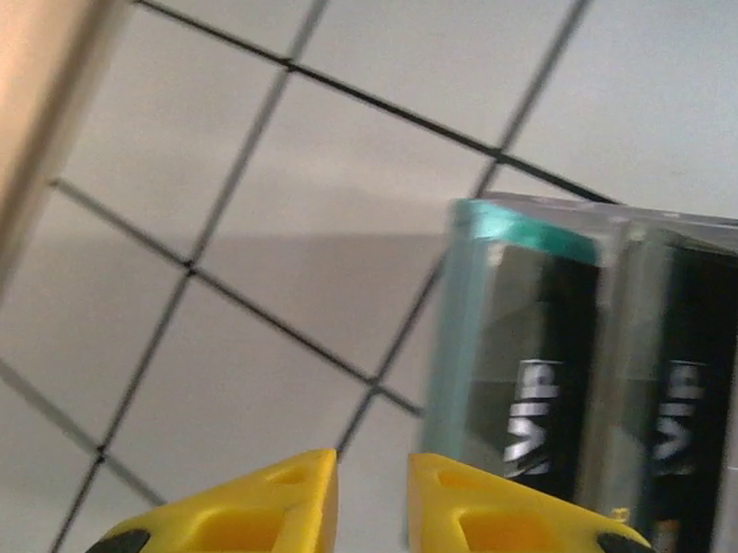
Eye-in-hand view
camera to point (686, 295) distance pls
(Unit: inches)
5.0
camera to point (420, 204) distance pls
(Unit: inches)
8.1
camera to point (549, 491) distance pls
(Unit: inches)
5.2
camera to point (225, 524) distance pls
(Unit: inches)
2.7
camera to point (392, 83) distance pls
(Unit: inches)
8.4
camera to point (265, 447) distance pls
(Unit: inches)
8.6
